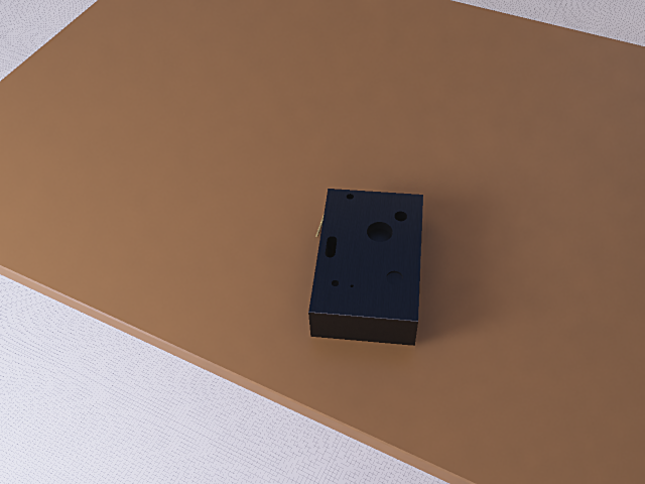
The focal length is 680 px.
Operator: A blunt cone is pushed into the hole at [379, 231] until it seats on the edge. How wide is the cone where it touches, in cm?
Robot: 3cm
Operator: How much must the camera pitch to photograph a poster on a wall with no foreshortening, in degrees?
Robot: 52 deg
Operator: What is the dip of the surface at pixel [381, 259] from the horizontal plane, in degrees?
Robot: 0 deg
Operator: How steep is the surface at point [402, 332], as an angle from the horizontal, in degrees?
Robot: 90 deg
